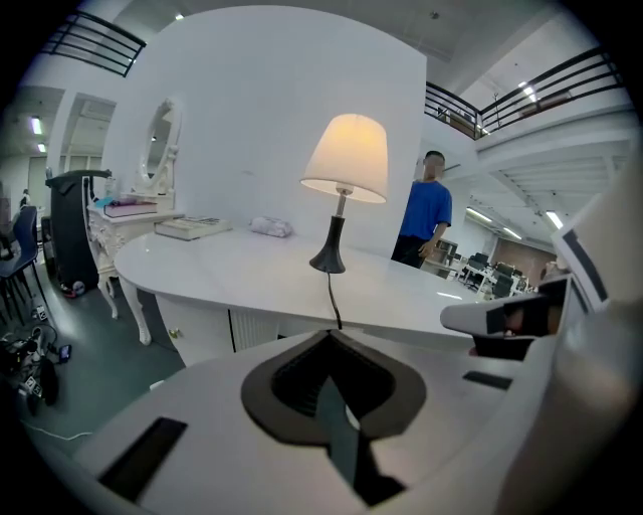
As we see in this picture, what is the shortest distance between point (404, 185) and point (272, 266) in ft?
2.213

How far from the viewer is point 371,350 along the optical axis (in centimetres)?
7.4

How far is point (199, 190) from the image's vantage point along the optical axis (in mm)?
708

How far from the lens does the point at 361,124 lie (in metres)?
0.250

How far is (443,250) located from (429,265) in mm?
502

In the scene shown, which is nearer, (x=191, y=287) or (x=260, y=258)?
(x=191, y=287)

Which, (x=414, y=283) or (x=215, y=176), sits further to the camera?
(x=215, y=176)

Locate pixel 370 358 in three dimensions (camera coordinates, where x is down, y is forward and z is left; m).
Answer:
(0.051, 0.066, -0.023)

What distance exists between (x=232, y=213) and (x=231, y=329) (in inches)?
25.05

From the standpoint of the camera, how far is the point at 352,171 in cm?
26.2

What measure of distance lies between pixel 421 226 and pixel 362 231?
850mm

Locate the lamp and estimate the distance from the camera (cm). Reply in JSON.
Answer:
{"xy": [348, 156], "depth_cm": 26.1}

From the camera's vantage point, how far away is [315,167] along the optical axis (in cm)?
28.3

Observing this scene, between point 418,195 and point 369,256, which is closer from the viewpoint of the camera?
point 369,256

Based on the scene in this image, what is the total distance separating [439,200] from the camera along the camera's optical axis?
1.089m

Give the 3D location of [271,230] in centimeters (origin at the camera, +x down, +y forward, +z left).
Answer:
(-11.1, 61.6, 21.9)

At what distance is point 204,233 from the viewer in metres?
0.429

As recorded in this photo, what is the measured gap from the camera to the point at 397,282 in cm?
41.0
